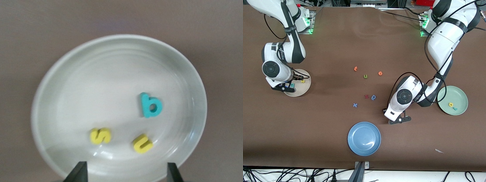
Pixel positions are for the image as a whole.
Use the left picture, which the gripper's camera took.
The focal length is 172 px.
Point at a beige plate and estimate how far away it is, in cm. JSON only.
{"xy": [55, 79], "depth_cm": 17.3}
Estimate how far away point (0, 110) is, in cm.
19.2
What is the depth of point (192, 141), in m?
0.234
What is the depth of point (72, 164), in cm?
22.0
